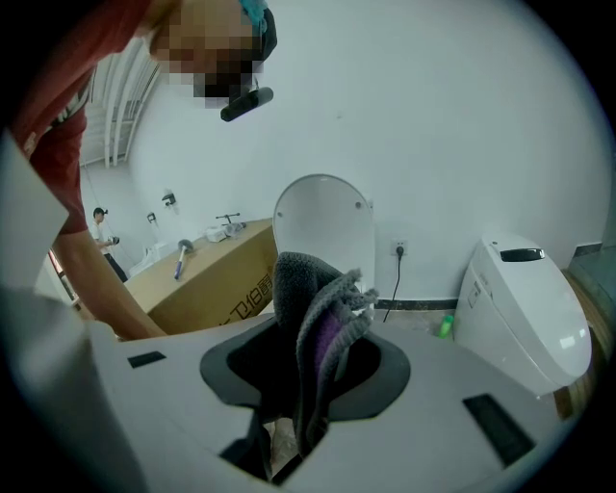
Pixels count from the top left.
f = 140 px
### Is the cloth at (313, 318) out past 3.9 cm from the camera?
yes

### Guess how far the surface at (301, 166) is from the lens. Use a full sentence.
The range from the camera to the surface at (301, 166) is 62 cm.

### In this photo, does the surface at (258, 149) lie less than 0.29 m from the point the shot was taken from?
no

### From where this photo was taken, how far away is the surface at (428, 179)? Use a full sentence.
Looking through the camera, the surface at (428, 179) is about 46 cm away.

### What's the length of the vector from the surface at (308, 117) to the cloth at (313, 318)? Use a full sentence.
Going straight from the surface at (308, 117) to the cloth at (313, 318) covers 73 cm.

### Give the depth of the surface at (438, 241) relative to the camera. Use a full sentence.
The camera sees the surface at (438, 241) at a depth of 54 cm.

